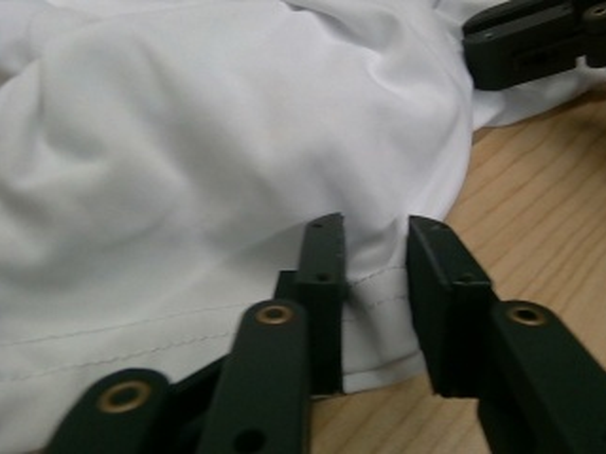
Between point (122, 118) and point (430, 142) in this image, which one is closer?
point (122, 118)

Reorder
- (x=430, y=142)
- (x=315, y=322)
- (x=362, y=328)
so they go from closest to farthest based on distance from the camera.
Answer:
(x=315, y=322) < (x=362, y=328) < (x=430, y=142)

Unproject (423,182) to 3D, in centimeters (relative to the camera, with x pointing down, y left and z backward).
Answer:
(-1.3, -3.6, -12.1)

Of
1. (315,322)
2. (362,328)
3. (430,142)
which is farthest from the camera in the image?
(430,142)

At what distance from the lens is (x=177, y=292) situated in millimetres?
90

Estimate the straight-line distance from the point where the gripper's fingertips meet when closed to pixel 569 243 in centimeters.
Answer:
8.3

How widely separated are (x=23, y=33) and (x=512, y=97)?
6.81 inches

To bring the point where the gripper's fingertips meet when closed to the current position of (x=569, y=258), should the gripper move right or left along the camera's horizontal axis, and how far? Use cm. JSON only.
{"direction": "right", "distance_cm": 7.5}

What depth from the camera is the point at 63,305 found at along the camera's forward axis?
0.084 metres

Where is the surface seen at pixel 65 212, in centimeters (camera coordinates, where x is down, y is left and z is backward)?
(-0.3, 4.9, -8.9)

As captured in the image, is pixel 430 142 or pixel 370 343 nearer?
pixel 370 343

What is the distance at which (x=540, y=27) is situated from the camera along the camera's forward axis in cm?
14.3

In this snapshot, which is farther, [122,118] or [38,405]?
[122,118]

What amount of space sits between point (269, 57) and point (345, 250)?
0.171ft

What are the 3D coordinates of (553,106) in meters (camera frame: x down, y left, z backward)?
(-0.057, -0.120, -0.185)

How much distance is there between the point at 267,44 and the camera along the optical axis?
10.5cm

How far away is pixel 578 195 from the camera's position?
0.157 metres

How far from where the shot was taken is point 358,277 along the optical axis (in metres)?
0.097

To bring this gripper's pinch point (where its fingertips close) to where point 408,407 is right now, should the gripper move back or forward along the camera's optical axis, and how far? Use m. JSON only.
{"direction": "back", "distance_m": 0.024}

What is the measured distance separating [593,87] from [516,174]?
0.097 meters

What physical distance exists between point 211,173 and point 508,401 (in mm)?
74

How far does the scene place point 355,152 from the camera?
0.327 feet

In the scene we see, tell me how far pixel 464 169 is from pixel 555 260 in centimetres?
4.5

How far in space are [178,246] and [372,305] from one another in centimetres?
4.5

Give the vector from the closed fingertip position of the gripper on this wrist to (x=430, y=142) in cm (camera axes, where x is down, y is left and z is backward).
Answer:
(-3.3, -2.0, -1.1)

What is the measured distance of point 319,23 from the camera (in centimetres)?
12.4

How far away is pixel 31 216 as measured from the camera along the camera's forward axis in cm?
8.8
